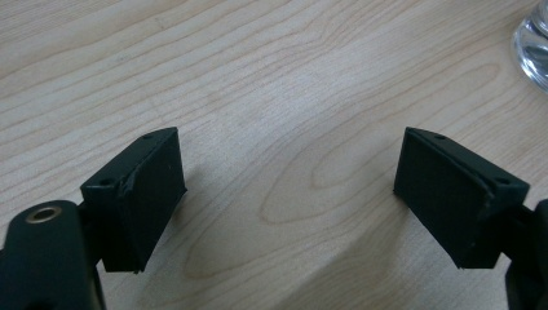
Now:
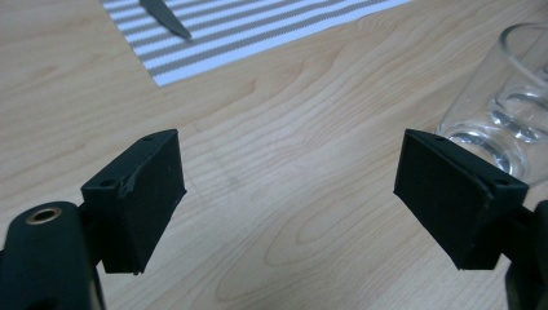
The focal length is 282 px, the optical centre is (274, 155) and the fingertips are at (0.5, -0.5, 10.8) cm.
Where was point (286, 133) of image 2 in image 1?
[294, 26]
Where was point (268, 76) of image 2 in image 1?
out of view
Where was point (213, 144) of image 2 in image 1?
[185, 44]
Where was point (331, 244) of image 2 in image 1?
[365, 189]
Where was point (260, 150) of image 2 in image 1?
[255, 52]
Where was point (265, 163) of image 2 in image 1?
[263, 70]
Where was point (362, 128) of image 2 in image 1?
[411, 15]
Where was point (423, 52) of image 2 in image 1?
out of view
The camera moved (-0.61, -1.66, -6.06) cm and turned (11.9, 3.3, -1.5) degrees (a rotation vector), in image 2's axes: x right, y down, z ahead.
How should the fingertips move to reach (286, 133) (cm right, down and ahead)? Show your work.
Match in image 1: (294, 26)
Lens distortion: small
With the camera's turn undone = (294, 26) rotated by (-11.9, -3.3, 1.5) degrees = (279, 92)
Disparity in y = 92 − 133 = -41 px
Pixels from centre = 92 − 155 = -63 px
Depth = (focal length × move down − pixels from centre × move ahead) ÷ disparity = (282 × (-1.66) − (-63) × (-6.06)) ÷ (-41) = (-468.12 − 381.78) ÷ (-41) = -849.9 ÷ (-41) = 20.7 cm
Right of the camera = (x − centre x) × depth ÷ focal length = (286 − 274) × 20.7 ÷ 282 = 0.9 cm
Down from the camera = (y − centre y) × depth ÷ focal length = (133 − 155) × 20.7 ÷ 282 = -1.6 cm
From the fingertips = (right, down, depth) − fingertips = (0.9, -1.6, 20.7) − (0.5, -0.5, 10.8) = (0.4, -1.1, 9.9) cm
Between the fingers? no
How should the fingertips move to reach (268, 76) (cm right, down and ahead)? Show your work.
Match in image 1: out of view, so can't triangulate
Estimated depth ≈ 24.0 cm
Right of the camera = (x − centre x) × depth ÷ focal length = (268 − 274) × 24.0 ÷ 282 = -0.5 cm
Down from the camera = (y − centre y) × depth ÷ focal length = (76 − 155) × 24.0 ÷ 282 = -6.7 cm
From the fingertips = (right, down, depth) − fingertips = (-0.5, -6.7, 24.0) − (0.5, -0.5, 10.8) = (-1.0, -6.2, 13.2) cm
Between the fingers? no
